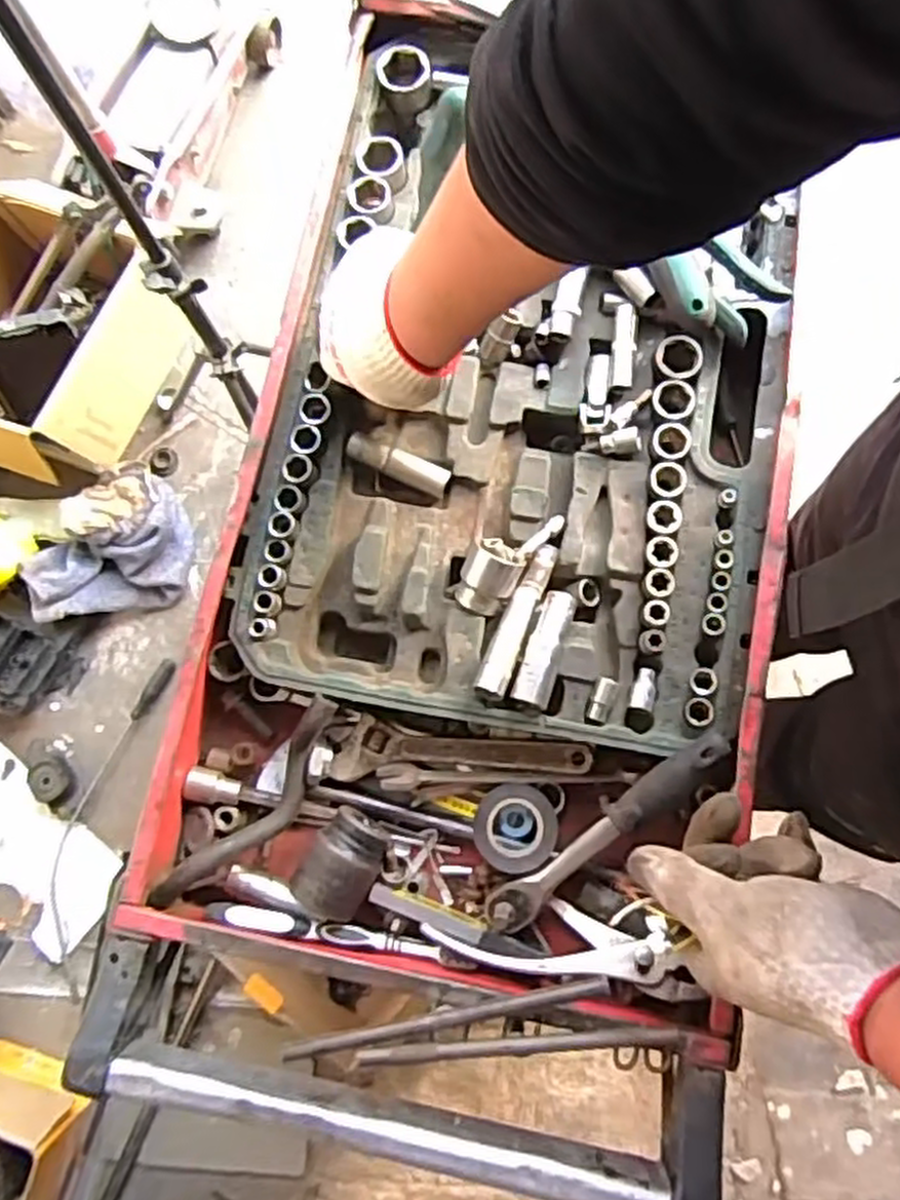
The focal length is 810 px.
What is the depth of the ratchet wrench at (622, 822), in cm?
53.9
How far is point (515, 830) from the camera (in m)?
0.55
